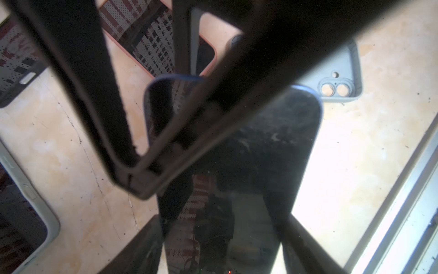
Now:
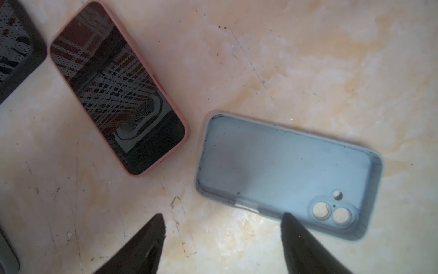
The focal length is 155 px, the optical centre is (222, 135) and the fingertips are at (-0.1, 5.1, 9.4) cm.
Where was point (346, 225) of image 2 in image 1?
[348, 95]
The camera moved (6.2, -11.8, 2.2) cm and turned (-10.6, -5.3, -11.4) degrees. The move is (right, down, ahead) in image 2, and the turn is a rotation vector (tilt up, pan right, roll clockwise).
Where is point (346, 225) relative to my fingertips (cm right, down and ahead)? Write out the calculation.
Same point in image 1: (348, 95)
Lens distortion: small
With the camera's turn undone = (348, 95) rotated by (10.6, 5.3, 11.4) degrees = (392, 89)
Parallax in y = 89 - 225 = -136 px
Pixels from centre = 89 - 135 = -46 px
Depth = (focal length * move down - pixels from centre * move ahead) / parallax = (155 * (-11.8) - (-46) * 2.2) / (-136) = (-1829 - (-101.2)) / (-136) = -1727.8 / (-136) = 12.7 cm
Right of the camera ≈ 10.2 cm
Down from the camera ≈ 6.9 cm
Offset = (right, down, depth) - fingertips = (10.2, 6.9, 12.7) - (-0.1, 5.1, 9.4) = (10.3, 1.8, 3.3) cm
Between the fingers? no
